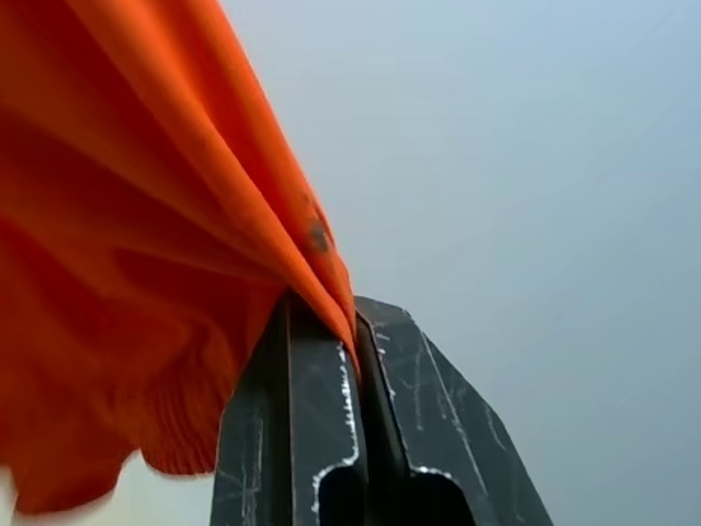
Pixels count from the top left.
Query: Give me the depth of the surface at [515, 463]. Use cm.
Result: 6.3 cm
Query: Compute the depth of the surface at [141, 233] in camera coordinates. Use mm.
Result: 84 mm
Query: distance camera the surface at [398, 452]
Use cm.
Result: 6.2 cm
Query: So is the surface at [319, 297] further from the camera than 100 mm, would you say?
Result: no
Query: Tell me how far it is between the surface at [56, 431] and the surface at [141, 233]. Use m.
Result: 0.119 m
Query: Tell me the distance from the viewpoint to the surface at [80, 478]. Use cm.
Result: 17.9 cm
